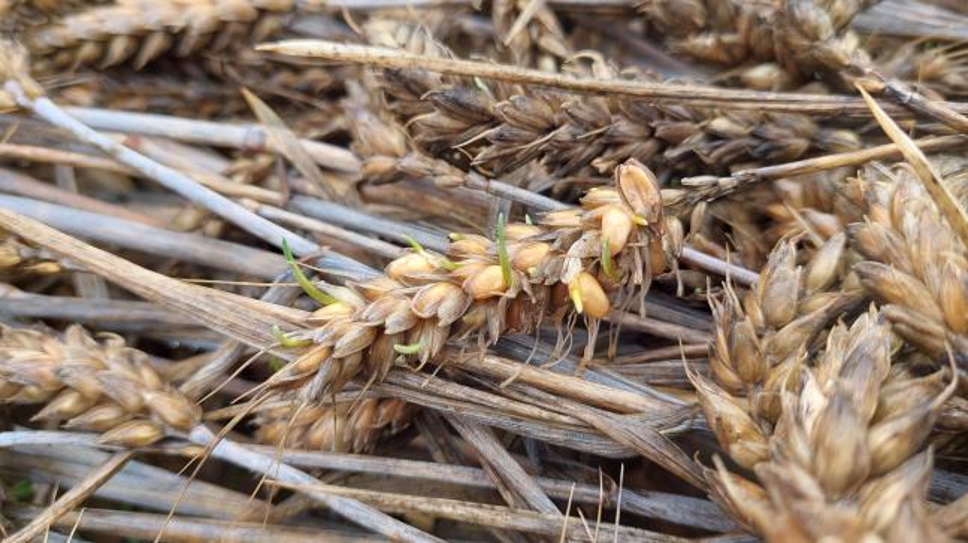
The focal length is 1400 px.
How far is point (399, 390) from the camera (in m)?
0.26
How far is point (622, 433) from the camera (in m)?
0.25
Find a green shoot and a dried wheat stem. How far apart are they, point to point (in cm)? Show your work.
Green shoot: pixel (504, 252), depth ≈ 23.2 cm
Dried wheat stem: pixel (208, 135), depth ≈ 32.3 cm
Offset in the image plane ≈ 7.3 cm
Depth offset = 32.3 − 23.2 = 9.1 cm
Straight-line distance = √(offset in the image plane² + depth offset²) = √(7.3² + 9.1²) = 11.7 cm
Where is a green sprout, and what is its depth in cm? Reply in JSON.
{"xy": [305, 279], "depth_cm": 23.6}
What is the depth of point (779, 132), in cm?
28.3
